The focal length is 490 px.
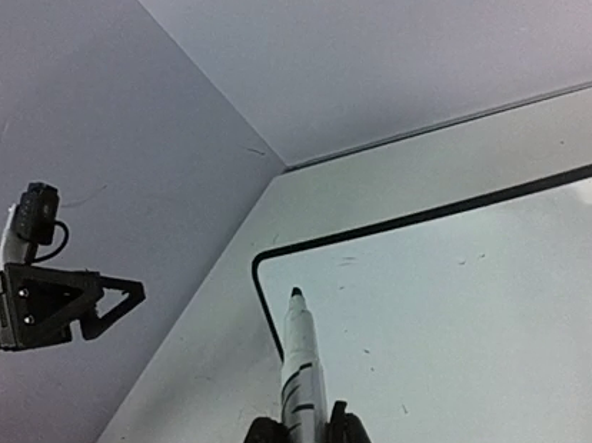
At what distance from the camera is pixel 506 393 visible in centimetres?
25.2

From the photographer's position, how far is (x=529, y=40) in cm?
58.3

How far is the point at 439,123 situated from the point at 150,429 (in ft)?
2.123

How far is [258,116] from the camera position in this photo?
3.422ft

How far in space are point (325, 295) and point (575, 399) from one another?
0.174 m

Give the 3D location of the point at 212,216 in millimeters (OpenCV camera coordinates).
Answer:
(-172, -10, 1005)

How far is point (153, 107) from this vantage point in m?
0.936

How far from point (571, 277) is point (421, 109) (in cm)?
62.1

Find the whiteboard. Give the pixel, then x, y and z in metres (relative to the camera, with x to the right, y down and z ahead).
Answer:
(499, 332), at (0.110, 0.061, 0.247)

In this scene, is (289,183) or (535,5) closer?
(535,5)

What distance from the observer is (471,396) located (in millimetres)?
269

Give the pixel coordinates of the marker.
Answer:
(302, 375)

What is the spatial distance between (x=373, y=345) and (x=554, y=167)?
31.9 centimetres

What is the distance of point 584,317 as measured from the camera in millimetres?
211

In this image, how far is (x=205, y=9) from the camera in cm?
85.7

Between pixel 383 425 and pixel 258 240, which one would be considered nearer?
pixel 383 425

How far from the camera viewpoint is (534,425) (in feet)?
0.798

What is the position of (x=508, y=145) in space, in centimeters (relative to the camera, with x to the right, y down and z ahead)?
(26.6, -9.3, 57.3)

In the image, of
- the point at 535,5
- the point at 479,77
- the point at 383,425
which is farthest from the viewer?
the point at 479,77
